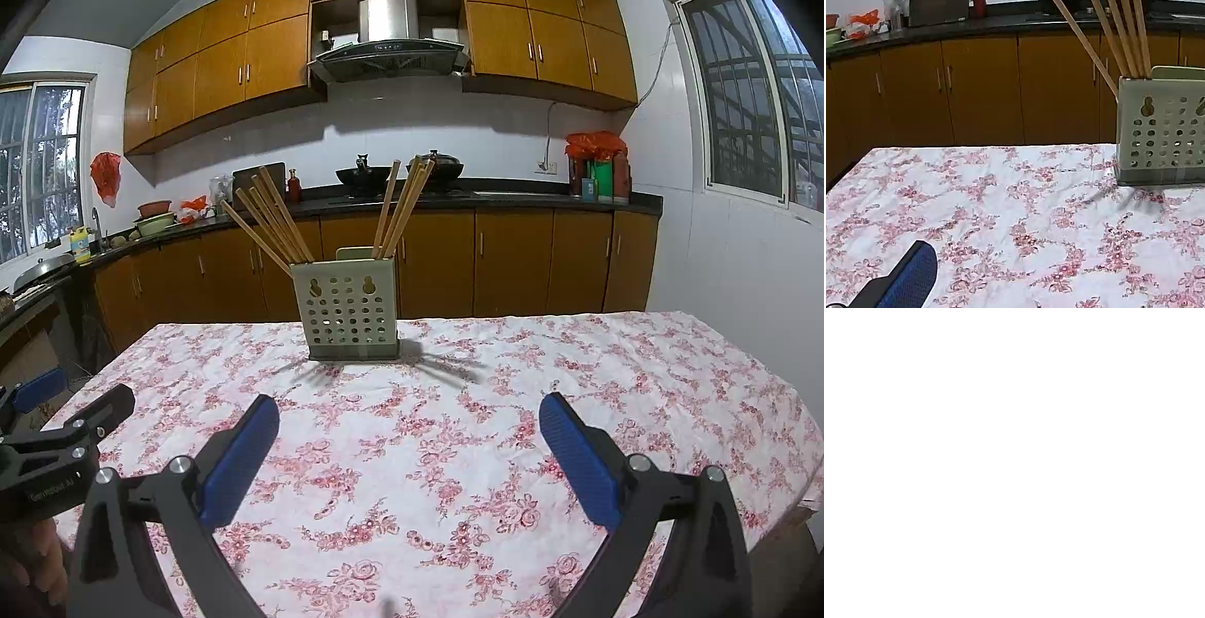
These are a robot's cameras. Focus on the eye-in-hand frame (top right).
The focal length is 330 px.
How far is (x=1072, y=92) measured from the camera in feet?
4.964

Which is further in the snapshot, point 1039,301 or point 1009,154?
point 1009,154

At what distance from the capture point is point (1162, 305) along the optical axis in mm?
233

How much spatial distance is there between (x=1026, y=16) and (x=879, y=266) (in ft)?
5.314

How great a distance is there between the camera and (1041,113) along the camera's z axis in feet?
5.206

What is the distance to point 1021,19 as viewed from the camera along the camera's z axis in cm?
158.6

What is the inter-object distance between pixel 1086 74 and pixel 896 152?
1108 millimetres

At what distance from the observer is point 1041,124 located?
5.281ft

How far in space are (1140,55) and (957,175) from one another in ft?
0.975

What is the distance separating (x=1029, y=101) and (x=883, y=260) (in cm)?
131.9

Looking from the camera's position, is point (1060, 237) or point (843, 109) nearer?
point (1060, 237)

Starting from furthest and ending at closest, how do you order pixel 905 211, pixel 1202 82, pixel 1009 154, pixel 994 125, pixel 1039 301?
pixel 994 125
pixel 1009 154
pixel 905 211
pixel 1202 82
pixel 1039 301

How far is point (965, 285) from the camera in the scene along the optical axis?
0.284m

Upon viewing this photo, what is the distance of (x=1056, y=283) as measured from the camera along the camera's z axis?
0.277m

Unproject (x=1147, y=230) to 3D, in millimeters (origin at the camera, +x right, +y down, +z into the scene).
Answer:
(139, 83, 323)

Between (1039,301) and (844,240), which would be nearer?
(1039,301)

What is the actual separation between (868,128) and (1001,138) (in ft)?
2.669

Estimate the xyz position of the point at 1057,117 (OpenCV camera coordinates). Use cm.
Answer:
(20.1, -17.8, 158.0)

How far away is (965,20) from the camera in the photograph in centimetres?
184.6

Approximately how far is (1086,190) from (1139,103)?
128 mm

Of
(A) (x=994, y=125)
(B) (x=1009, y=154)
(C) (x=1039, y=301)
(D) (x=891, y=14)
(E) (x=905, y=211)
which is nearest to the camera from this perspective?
(C) (x=1039, y=301)

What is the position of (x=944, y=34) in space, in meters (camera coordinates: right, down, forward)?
(-0.362, -0.568, 1.498)

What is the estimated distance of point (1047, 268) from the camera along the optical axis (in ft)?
0.966
